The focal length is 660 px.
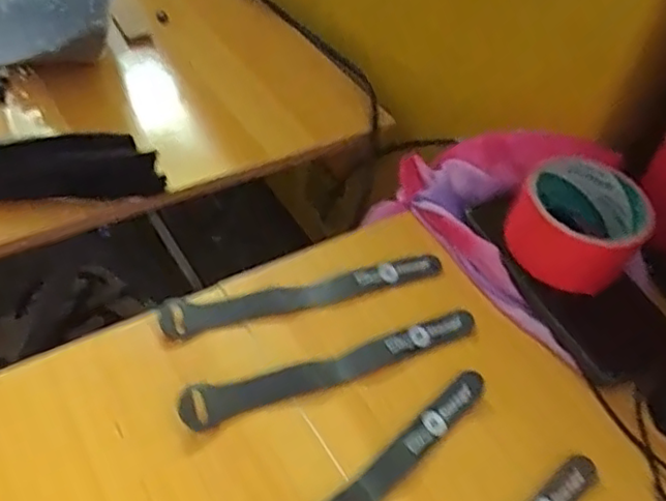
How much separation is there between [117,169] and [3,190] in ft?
0.328

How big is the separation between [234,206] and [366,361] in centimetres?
55.2

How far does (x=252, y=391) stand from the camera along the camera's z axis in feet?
1.269

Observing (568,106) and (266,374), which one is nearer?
(266,374)

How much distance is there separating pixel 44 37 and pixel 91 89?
0.074 metres

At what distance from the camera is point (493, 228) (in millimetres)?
502

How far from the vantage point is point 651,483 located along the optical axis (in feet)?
1.223

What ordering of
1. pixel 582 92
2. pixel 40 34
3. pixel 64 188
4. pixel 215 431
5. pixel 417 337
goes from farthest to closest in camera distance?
pixel 582 92
pixel 40 34
pixel 64 188
pixel 417 337
pixel 215 431

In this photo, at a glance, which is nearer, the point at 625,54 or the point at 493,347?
the point at 493,347

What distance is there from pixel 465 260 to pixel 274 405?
0.176 meters

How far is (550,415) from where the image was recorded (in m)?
0.396

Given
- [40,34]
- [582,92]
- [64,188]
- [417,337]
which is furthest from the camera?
[582,92]

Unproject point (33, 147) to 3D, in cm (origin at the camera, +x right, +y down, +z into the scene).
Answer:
(-24.0, -8.2, 52.4)

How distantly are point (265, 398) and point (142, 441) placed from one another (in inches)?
2.86

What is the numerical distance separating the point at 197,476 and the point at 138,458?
1.29 inches

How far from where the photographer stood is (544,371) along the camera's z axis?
42.1 cm

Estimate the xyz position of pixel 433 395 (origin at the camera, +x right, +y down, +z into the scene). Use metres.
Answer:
(0.061, 0.088, 0.397)

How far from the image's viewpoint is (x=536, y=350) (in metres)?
0.433

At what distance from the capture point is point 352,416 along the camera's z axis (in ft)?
1.276

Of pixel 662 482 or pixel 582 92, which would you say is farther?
pixel 582 92

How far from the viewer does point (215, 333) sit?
1.363ft

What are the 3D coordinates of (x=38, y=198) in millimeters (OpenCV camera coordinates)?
(-244, -43, 543)

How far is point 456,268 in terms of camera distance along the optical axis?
1.551ft
